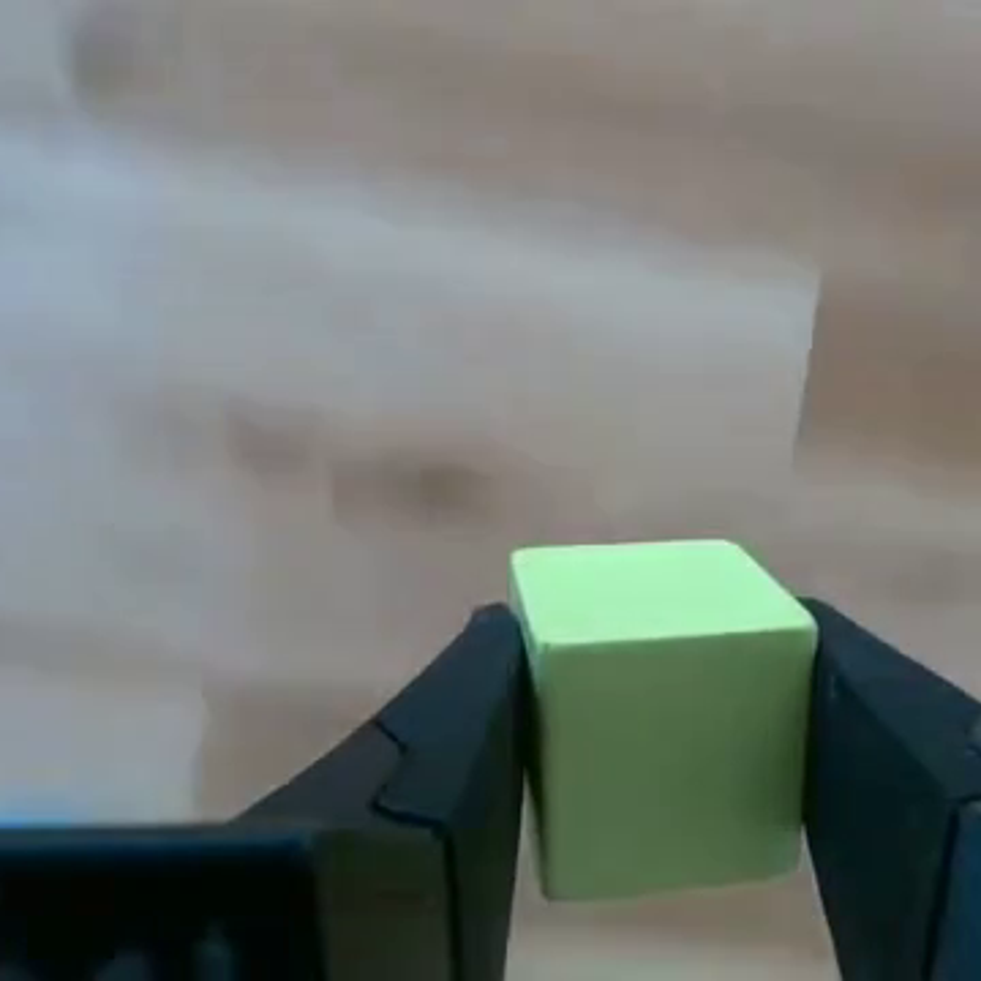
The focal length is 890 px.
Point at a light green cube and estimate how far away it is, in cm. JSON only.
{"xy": [668, 630], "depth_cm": 8.8}
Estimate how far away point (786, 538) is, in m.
0.171
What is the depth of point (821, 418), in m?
0.172
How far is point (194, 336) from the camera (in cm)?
16.1
